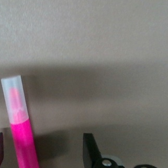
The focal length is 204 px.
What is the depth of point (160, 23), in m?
0.163
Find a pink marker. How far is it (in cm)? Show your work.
Location: (21, 148)
Edge pixels: (12, 136), (32, 132)
Size in the image = √((32 − 12)² + (136 − 132)²) = 20 px
Real size ≈ 1.6 cm
Depth = focal length × real size / size in the image = 204 × 1.6 / 20 = 16.3 cm
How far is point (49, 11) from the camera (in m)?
0.157
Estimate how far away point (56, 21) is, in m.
0.158
